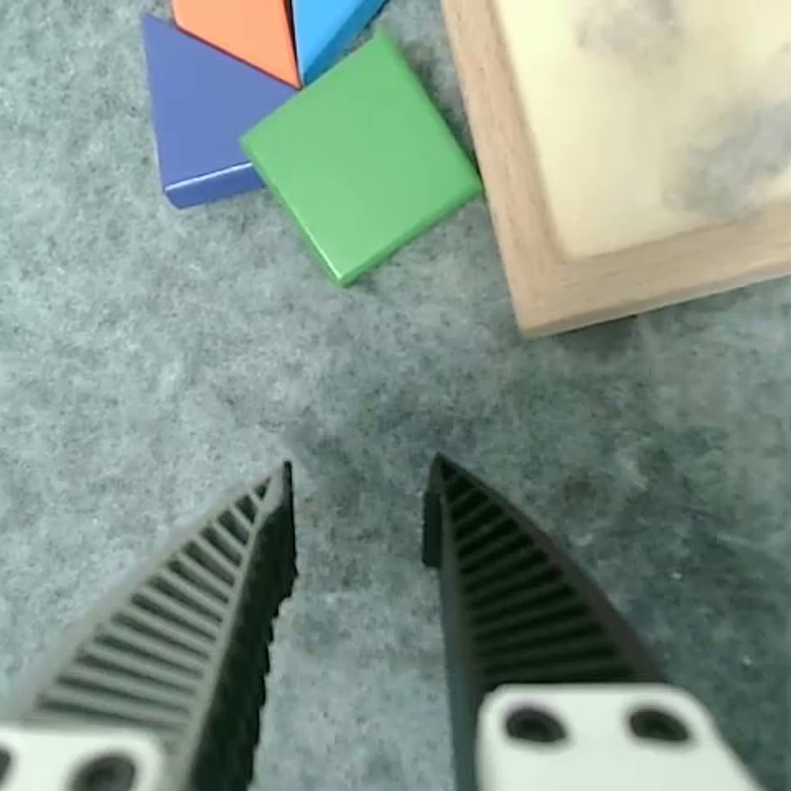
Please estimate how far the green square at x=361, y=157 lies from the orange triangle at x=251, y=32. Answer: roughly 4.5 centimeters
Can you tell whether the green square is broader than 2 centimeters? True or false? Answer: True.
